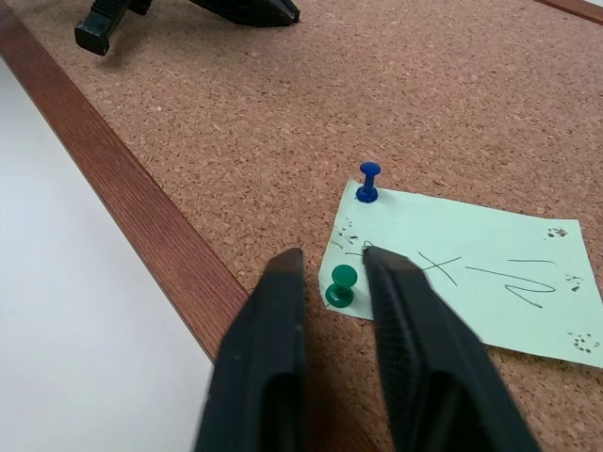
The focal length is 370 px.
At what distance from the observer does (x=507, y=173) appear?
13.7cm

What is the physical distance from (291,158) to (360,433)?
9.2 centimetres

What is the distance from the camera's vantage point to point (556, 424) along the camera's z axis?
8.7cm

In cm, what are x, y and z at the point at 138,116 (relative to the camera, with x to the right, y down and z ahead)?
(-6.5, -4.5, 15.2)

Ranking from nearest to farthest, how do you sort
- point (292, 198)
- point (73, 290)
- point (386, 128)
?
point (73, 290)
point (292, 198)
point (386, 128)

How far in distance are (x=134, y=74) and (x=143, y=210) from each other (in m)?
0.084

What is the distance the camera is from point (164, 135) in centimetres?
14.5

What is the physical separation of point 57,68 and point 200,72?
0.067 metres

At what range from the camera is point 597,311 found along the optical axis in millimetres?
104

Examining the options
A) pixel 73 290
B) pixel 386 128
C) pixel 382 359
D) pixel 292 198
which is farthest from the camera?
pixel 386 128

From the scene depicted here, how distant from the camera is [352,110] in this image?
157mm

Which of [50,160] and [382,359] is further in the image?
[50,160]

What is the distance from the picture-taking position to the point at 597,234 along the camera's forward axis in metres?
0.121

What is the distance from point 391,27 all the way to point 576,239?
0.483 feet

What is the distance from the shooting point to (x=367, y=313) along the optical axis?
10.2 cm

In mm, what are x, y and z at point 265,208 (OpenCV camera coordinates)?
(-10, -6, 124)

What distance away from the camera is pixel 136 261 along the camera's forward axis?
11.4 centimetres

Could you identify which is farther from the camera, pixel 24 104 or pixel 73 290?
pixel 24 104

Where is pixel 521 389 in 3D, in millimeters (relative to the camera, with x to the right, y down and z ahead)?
(56, 41, 92)

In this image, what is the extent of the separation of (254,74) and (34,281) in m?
0.122

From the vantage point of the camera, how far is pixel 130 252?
0.379 ft

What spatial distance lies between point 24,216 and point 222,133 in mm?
74
